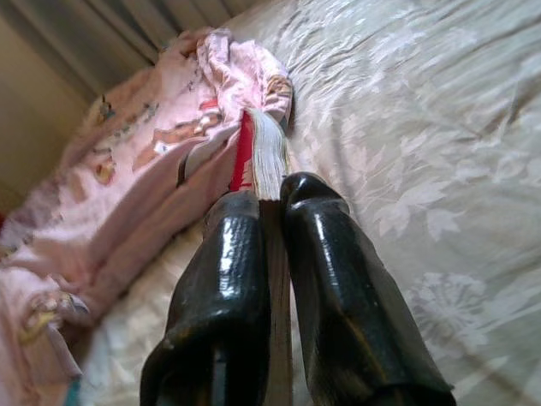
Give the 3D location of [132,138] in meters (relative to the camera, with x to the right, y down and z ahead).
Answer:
(-0.331, -0.154, 0.810)

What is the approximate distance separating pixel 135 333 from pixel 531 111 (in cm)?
44.5

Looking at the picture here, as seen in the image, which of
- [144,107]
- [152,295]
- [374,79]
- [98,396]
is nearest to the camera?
[98,396]

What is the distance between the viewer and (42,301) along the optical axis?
0.35 metres

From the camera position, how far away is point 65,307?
1.131ft

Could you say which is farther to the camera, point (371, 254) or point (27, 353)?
point (27, 353)

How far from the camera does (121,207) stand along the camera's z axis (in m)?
0.42

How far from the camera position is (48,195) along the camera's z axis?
795 millimetres

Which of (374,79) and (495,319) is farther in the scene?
(374,79)

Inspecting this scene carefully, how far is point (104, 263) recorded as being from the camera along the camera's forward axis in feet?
1.38

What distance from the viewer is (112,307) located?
41.2 centimetres

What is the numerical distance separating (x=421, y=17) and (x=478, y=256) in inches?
17.92

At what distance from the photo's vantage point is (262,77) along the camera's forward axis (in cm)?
63.7

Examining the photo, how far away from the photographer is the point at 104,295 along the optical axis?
0.41 metres

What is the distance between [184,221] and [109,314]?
0.459 feet

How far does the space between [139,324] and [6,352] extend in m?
0.13

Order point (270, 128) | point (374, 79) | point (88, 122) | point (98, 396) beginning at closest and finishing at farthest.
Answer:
point (270, 128) < point (98, 396) < point (374, 79) < point (88, 122)

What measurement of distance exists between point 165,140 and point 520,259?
2.011 ft

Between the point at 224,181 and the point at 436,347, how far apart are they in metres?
0.30

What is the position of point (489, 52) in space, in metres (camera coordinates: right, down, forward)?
(0.255, -0.175, 0.395)

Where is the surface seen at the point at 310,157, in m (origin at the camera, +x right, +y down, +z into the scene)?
(0.049, -0.057, 0.428)

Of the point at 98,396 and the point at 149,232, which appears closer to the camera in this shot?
the point at 98,396

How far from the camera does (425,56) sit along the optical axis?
1.511 ft
